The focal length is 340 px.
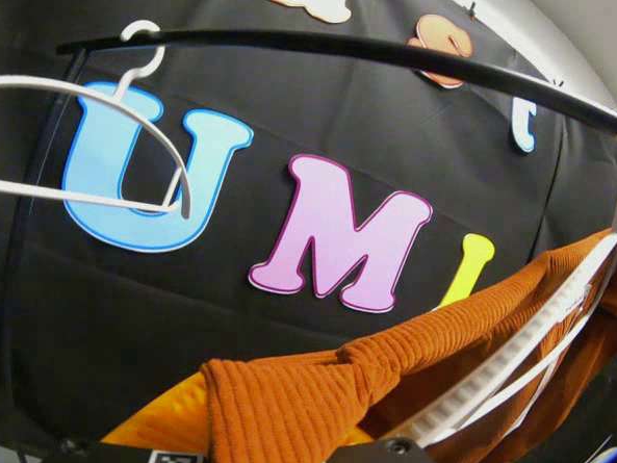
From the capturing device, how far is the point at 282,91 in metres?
0.567

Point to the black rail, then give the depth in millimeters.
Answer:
(363, 48), 176 millimeters

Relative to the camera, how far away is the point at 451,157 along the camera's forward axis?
28.37 inches

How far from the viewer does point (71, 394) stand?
465 millimetres

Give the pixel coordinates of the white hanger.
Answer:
[540,342]

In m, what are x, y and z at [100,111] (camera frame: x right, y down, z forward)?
(-0.336, -0.228, 0.439)

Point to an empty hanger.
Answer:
(7, 144)

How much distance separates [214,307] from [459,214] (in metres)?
0.588

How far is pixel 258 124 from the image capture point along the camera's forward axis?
0.553m

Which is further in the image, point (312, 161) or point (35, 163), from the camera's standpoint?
point (312, 161)

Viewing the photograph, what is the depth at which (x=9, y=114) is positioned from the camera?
1.284 feet

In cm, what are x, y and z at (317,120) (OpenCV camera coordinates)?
(2.4, -23.5, 59.6)

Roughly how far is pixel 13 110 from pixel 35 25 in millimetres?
223

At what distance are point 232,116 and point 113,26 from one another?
0.322m

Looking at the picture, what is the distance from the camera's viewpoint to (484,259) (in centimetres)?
79.3

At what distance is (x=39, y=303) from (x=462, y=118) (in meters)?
1.016

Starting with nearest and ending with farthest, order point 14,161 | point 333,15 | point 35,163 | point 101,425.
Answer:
point 35,163, point 14,161, point 101,425, point 333,15

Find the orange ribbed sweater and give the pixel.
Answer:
[289, 426]

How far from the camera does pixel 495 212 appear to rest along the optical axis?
787 millimetres

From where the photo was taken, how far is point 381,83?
25.32 inches

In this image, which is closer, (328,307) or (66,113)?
(66,113)
